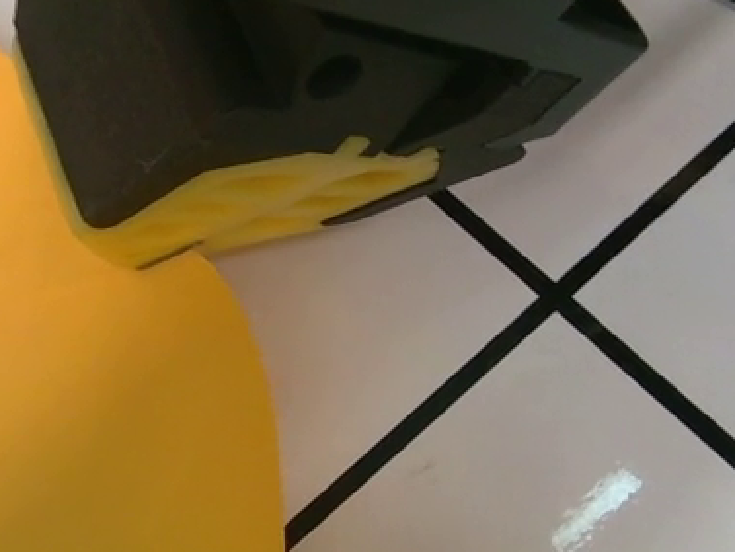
What distance is point 646,125 from the camera at?
=> 6.2 inches, roughly.
How far is point 71,402 from me, looking through this camera?
=> 5.7 inches or so.
How far is point 734,287 from where the picture was taken?
=> About 5.7 inches from the camera.
Range to point 406,90?
=> Approximately 3.4 inches.
i need the depth for point 669,215
=> Estimated at 5.9 inches.
what is distance of point 449,357 to the camera
=> Depth: 5.7 inches.
How far from point 640,437 is point 646,125?
=> Best guess: 2.4 inches.
Please tell me the depth of point 640,437 as seen from the camera.
=> 5.4 inches, roughly.
